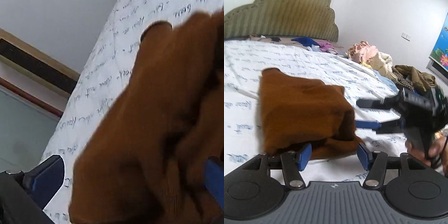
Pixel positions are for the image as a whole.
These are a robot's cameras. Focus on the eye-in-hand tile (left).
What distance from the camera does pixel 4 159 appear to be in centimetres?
112.7

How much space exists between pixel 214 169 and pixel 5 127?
4.218 feet

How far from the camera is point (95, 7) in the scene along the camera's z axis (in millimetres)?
1281

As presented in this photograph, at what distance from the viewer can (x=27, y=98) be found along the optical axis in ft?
5.033

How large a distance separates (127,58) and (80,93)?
17.8 centimetres

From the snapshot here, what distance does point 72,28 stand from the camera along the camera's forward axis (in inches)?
52.64

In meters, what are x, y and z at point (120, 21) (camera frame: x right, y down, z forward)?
(0.018, -0.209, 0.613)

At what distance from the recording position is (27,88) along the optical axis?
1529mm

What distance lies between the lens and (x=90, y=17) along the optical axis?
1307mm

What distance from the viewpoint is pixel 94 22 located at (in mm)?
1321

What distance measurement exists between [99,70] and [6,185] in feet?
1.640

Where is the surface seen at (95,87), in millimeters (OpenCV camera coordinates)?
(-34, -49, 548)

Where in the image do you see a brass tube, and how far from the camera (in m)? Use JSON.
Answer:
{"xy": [18, 53], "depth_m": 1.149}

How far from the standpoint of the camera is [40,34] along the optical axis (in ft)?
4.429

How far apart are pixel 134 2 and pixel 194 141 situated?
1.646ft

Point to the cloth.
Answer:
(192, 114)
